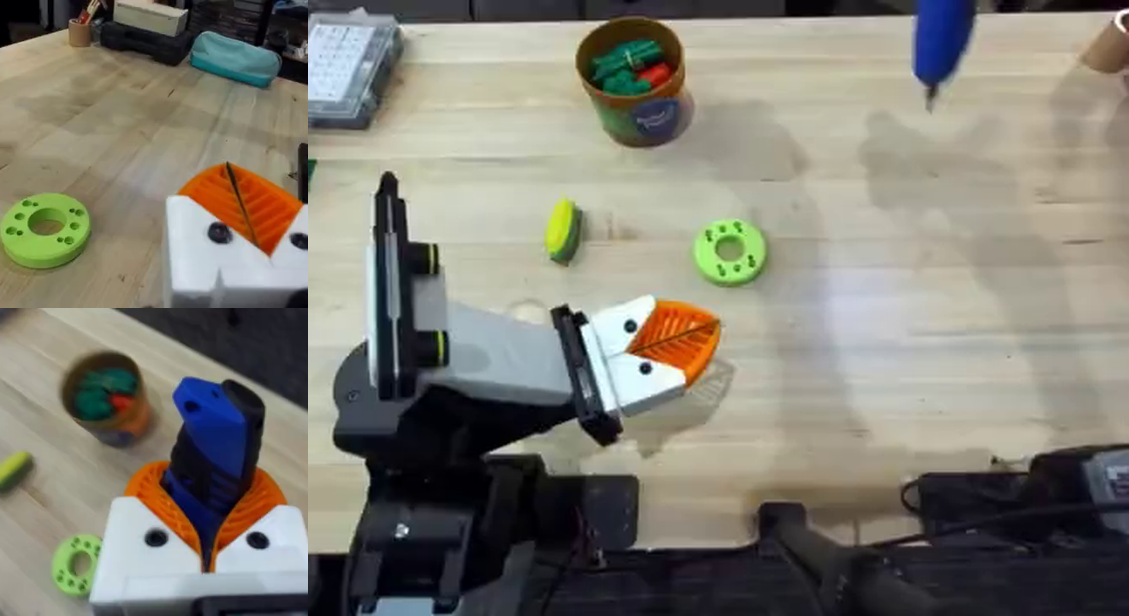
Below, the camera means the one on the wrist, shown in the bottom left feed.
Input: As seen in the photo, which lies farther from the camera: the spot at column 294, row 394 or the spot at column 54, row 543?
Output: The spot at column 294, row 394
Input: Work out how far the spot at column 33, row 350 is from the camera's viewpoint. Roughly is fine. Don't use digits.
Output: Seventy-five centimetres
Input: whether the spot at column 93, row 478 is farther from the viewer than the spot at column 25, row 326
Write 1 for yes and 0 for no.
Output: 0
